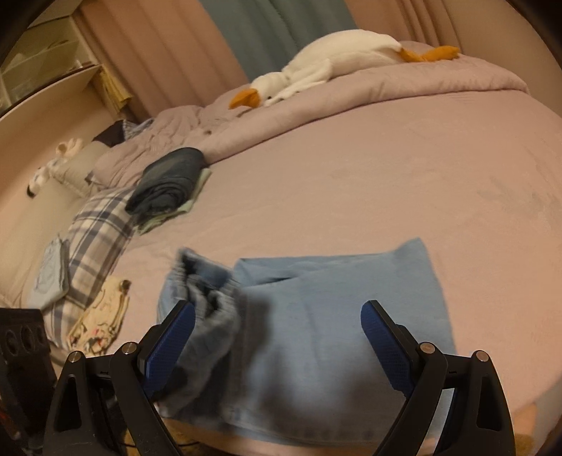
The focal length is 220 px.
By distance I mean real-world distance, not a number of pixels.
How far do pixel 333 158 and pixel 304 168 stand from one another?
60 mm

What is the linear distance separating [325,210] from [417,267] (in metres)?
0.16

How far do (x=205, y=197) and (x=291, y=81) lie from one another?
0.58m

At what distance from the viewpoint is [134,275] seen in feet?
1.44

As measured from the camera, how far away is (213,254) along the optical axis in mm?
352

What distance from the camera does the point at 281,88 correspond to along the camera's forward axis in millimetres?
751

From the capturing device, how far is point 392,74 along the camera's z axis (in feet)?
1.51

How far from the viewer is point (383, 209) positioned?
10.25 inches

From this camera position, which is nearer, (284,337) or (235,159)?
(284,337)

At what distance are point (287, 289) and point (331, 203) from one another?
14.9 cm

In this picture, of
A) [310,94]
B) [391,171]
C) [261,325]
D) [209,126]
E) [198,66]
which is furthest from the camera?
[198,66]

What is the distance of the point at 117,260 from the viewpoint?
55.8 centimetres

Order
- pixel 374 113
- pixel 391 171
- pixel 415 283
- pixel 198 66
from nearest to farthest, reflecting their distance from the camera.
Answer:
pixel 415 283 < pixel 391 171 < pixel 374 113 < pixel 198 66

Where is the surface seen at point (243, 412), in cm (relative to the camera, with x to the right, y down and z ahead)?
(-3.6, 17.4, 15.3)

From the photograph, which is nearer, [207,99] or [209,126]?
[209,126]

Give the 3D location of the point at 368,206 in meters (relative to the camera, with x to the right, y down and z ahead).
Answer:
(0.115, -0.030, 0.276)

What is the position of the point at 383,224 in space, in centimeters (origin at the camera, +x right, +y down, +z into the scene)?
(12.3, -0.6, 24.6)

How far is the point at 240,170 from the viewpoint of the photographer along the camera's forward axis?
54.6 cm

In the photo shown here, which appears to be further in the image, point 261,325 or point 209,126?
point 209,126

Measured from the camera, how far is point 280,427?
13.4 cm

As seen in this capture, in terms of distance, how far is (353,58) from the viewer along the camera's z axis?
1.823 feet

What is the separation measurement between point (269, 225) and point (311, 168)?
14.5 centimetres

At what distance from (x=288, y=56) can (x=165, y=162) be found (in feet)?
3.43
